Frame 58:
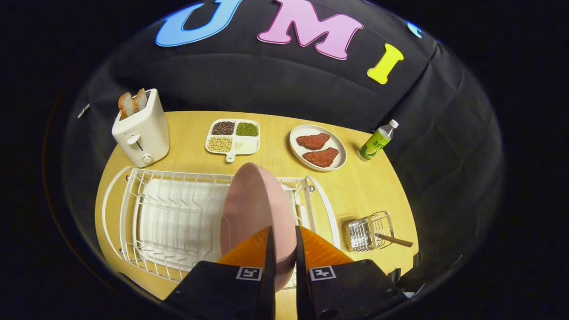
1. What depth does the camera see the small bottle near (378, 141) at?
439 millimetres
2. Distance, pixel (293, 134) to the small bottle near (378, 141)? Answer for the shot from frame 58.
290 millimetres
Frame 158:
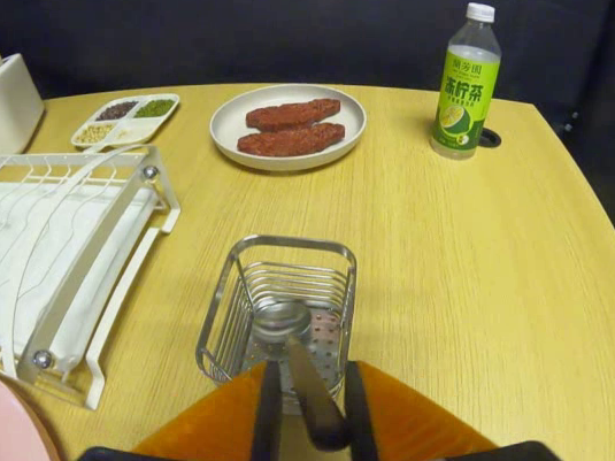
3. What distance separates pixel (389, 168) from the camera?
409 millimetres
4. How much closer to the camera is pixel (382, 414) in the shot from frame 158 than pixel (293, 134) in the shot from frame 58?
363 millimetres
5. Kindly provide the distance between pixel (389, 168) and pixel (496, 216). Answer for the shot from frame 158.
133 millimetres
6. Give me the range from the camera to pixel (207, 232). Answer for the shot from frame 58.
229 millimetres
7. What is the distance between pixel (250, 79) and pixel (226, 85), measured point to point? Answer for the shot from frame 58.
86 millimetres
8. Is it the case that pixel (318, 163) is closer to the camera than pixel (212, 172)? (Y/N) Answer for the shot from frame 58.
N
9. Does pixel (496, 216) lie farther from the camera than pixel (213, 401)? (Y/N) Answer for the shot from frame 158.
Y
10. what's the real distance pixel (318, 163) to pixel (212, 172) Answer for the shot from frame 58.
281 millimetres
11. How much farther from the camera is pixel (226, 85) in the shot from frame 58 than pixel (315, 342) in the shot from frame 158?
175 millimetres
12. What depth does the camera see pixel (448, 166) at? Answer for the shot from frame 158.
407 millimetres
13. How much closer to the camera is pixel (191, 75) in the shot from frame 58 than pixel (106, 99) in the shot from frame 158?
228 millimetres
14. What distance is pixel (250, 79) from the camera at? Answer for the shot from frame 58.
436 millimetres
